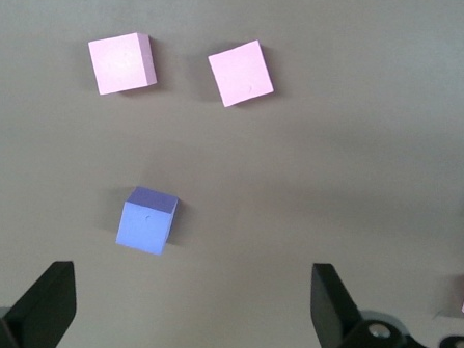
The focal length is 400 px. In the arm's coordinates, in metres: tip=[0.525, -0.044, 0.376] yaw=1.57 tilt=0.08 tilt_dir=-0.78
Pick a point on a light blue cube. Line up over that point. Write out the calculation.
Light blue cube: pixel (148, 210)
Spot straight below the gripper: (225, 140)
Offset right in the image ≈ -0.096 m
Offset up in the image ≈ -0.080 m
Image right, in the arm's axes = (cos(yaw), sin(yaw)) = (cos(1.57), sin(1.57)) = (0.001, 1.000)
Image up, in the arm's axes = (-sin(yaw), cos(yaw)) = (-1.000, 0.001)
Move = offset right × image right + offset up × image up = -0.096 × (0.001, 1.000) + (-0.080) × (-1.000, 0.001) = (0.080, -0.096) m
Goal = tip + move = (0.525, -0.044) + (0.080, -0.096) = (0.605, -0.140) m
Length of the move = √(0.080² + (-0.096)²) = 0.125 m
Lined up to begin with (within 0.02 m)? 0.125 ≥ 0.02, so no
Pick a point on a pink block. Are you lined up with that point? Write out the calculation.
Pink block: pixel (239, 68)
Spot straight below the gripper: (225, 140)
Offset right in the image ≈ 0.020 m
Offset up in the image ≈ 0.094 m
Image right, in the arm's axes = (cos(yaw), sin(yaw)) = (cos(1.57), sin(1.57)) = (0.001, 1.000)
Image up, in the arm's axes = (-sin(yaw), cos(yaw)) = (-1.000, 0.001)
Move = offset right × image right + offset up × image up = 0.020 × (0.001, 1.000) + 0.094 × (-1.000, 0.001) = (-0.094, 0.020) m
Goal = tip + move = (0.525, -0.044) + (-0.094, 0.020) = (0.431, -0.024) m
Length of the move = √((-0.094)² + 0.020²) = 0.096 m
Lined up (within 0.02 m)? 0.096 ≥ 0.02, so no
